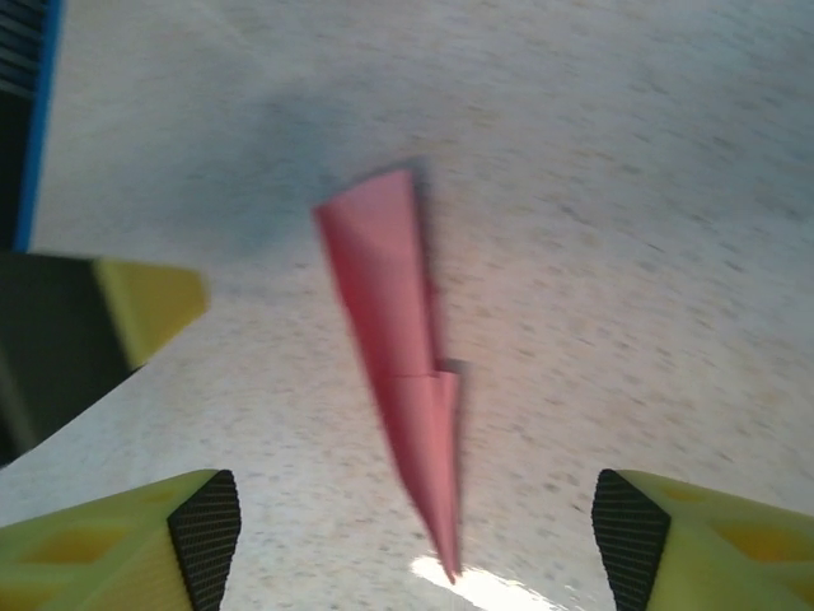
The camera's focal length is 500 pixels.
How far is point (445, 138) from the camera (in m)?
0.245
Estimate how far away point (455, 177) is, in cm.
24.0
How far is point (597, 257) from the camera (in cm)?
19.8
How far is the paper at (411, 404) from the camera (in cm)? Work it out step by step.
Actual size ≈ 19.8 cm
Opposite edges: (361, 184), (451, 579)
Size in the image = sqrt((451 - 361)^2 + (579 - 184)^2) = 405 px
Depth = focal length * actual size / size in the image = 500 * 19.8 / 405 = 24.4 cm
